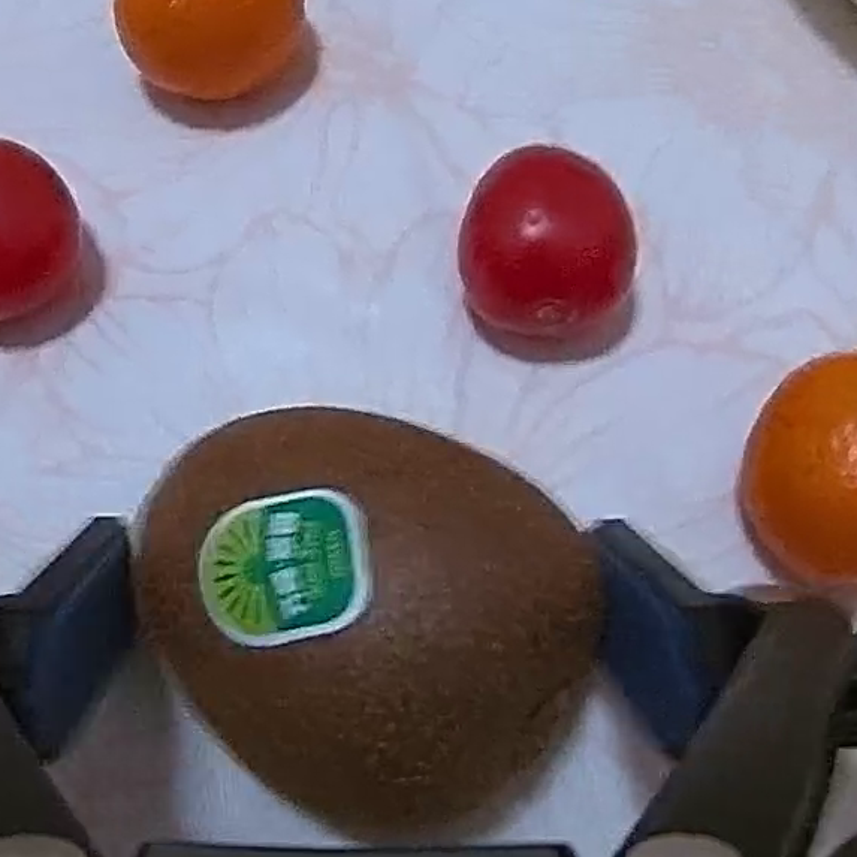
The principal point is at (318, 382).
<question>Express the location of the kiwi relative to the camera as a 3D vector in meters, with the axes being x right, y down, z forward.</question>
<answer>0.004, 0.037, 0.111</answer>
